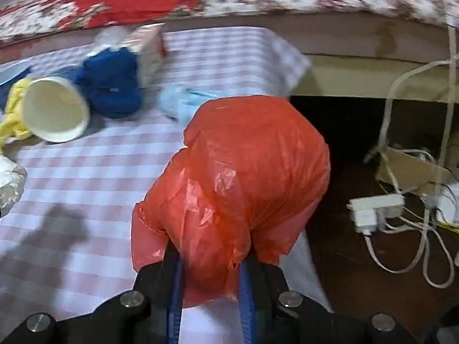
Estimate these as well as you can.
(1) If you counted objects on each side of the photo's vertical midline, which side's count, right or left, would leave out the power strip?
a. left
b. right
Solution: a.
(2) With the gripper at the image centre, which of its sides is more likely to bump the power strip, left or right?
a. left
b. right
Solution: b.
